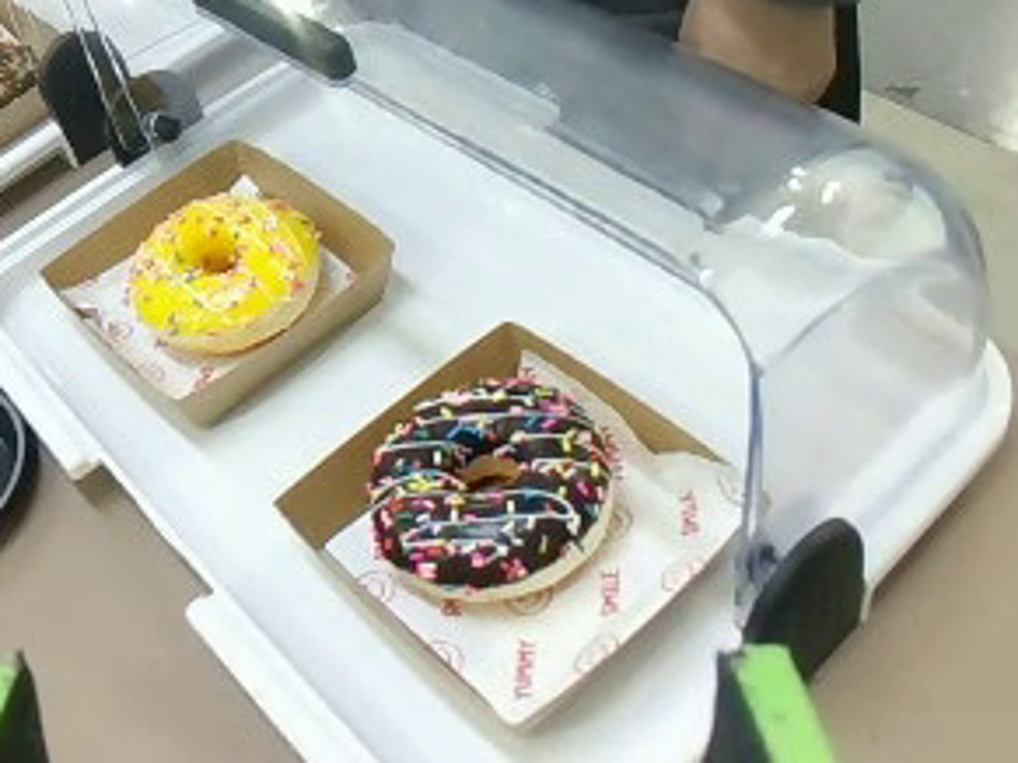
1. hey which is further back, the yellow donut @ 229,267 or the chocolate donut @ 491,491
yellow donut
2. For a two-finger grasp, how wide is the yellow donut @ 229,267 (millimetres)? No need to be exact. Just the number.
91
3. For my lab report, what is the width of the chocolate donut @ 491,491 (millimetres)? No need to be exact. Just the number.
90
